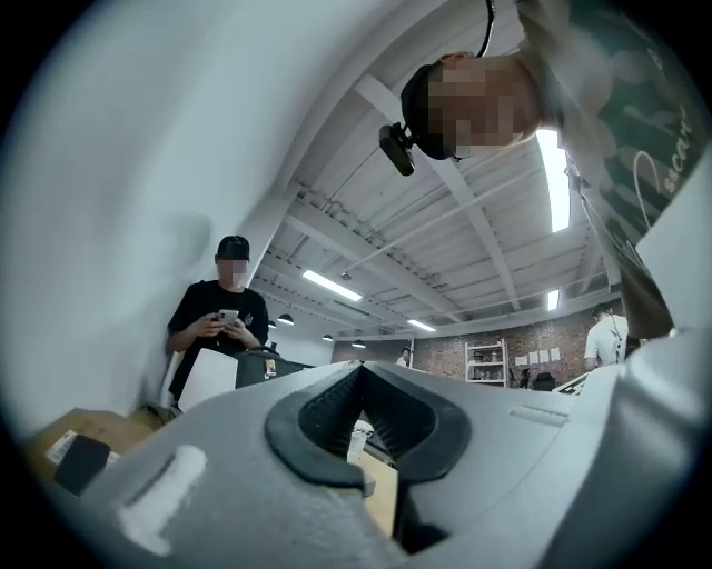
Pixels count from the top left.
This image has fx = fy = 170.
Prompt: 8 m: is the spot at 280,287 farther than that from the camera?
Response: No

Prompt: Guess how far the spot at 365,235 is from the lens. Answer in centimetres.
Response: Approximately 256.4 cm

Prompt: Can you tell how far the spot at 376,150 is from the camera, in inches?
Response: Approximately 55.7 in

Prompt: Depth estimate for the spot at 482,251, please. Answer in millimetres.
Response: Approximately 2313 mm

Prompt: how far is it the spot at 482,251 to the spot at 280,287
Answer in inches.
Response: Approximately 200.1 in

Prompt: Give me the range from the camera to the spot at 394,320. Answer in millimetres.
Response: Approximately 5058 mm

